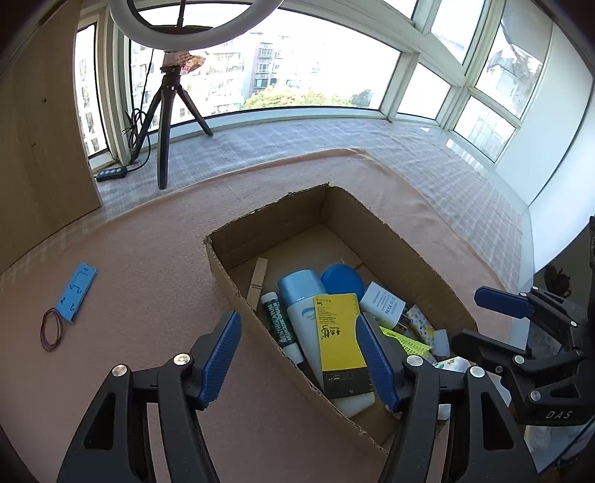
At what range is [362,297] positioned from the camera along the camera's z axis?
23.5 cm

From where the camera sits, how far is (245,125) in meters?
0.472

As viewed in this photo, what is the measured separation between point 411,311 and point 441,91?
1410mm

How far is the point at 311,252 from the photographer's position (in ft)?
0.896

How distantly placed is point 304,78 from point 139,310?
2.126 feet

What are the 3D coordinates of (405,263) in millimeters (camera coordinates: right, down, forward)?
(120, 12, 238)

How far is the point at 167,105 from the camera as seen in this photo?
250 mm

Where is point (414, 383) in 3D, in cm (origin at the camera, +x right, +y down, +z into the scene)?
(3.9, 4.4, 6.0)

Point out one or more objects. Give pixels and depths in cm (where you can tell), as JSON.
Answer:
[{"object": "thin rubber band", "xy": [51, 328]}, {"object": "pink-covered counter", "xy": [148, 260], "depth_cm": 22.8}]

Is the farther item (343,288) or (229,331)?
(343,288)

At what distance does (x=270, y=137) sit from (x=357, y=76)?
43.9cm

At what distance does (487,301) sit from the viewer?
14.3 cm

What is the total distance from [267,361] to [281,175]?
28.6 cm

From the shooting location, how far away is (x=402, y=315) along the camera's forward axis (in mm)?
226

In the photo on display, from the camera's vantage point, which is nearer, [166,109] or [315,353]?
[315,353]

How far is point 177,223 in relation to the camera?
26.6 centimetres

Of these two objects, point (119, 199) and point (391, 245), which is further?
point (119, 199)

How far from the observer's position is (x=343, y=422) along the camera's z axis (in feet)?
0.412
